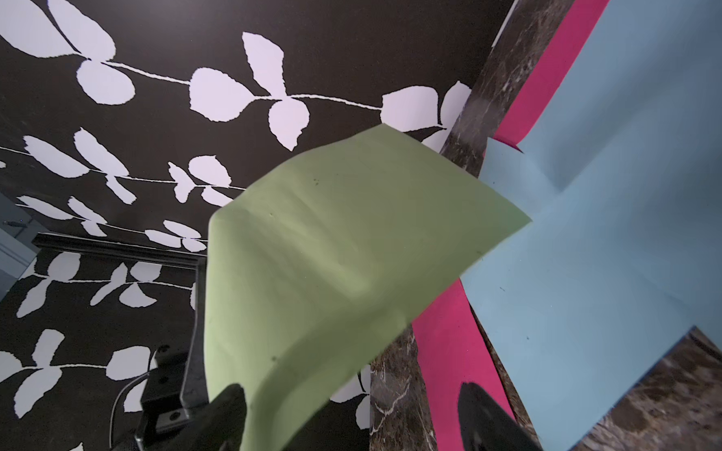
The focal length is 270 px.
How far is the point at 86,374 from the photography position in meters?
0.604

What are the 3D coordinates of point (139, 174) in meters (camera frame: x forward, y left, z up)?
(0.546, 0.451, 0.097)

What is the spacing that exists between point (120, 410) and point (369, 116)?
779 millimetres

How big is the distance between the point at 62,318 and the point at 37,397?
16.3cm

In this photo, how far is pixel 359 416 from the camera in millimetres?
663

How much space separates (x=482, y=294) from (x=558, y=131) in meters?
0.147

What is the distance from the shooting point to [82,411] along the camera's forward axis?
1.866ft

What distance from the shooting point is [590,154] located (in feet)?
0.595

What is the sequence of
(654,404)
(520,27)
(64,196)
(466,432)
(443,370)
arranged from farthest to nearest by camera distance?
1. (64,196)
2. (443,370)
3. (520,27)
4. (654,404)
5. (466,432)

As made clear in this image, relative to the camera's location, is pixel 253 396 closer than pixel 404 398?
Yes

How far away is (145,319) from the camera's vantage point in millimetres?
686

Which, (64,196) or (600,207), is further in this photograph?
(64,196)

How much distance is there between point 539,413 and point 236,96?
1.597 feet

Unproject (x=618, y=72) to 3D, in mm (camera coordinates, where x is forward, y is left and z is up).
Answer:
(171, -156, 87)

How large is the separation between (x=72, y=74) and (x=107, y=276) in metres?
0.545

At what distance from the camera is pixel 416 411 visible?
0.390 meters

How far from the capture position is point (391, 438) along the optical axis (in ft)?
1.556

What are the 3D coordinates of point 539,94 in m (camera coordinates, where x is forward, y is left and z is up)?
(0.236, -0.150, 0.102)

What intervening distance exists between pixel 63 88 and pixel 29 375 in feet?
1.989

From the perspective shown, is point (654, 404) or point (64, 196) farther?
point (64, 196)

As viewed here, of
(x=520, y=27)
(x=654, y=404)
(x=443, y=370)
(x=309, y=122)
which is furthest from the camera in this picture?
(x=309, y=122)

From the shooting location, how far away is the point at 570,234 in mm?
187

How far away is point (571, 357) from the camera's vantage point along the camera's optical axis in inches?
6.88
